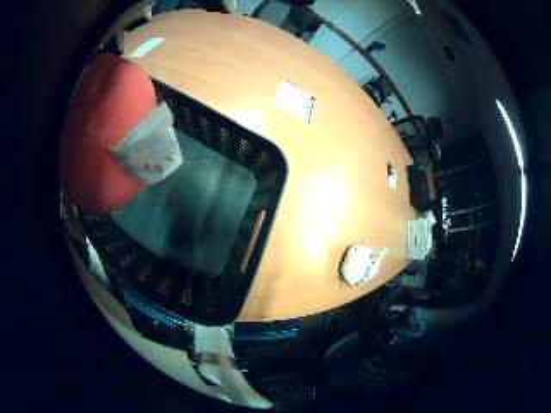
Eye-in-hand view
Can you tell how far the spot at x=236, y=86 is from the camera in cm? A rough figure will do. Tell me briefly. Depth: 33 cm.
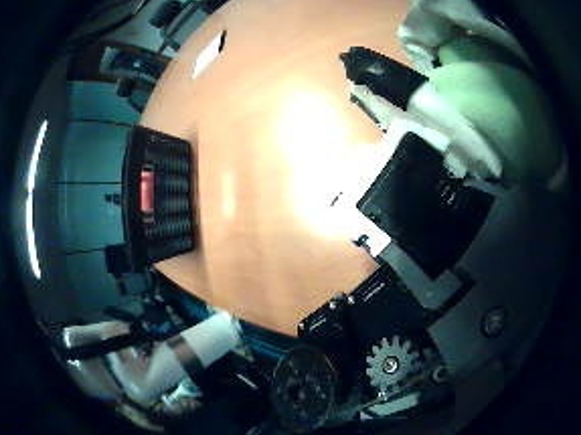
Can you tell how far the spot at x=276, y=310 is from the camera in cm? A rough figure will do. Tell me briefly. Depth: 21 cm.
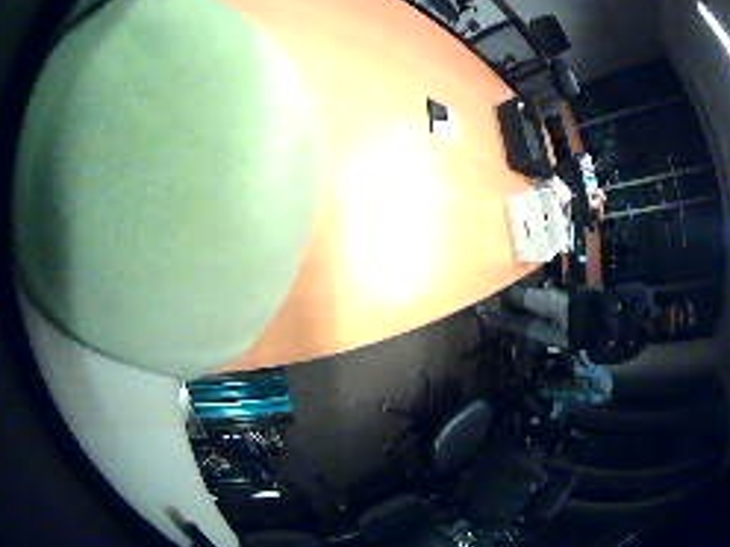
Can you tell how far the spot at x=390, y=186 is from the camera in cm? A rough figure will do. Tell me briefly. Depth: 55 cm.
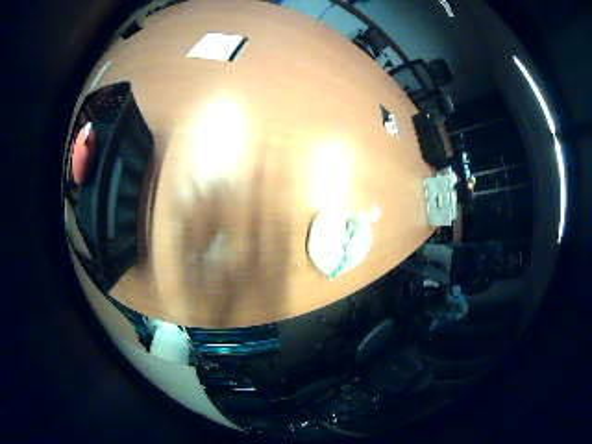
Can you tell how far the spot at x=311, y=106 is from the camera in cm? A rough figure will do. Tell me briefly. Depth: 35 cm.
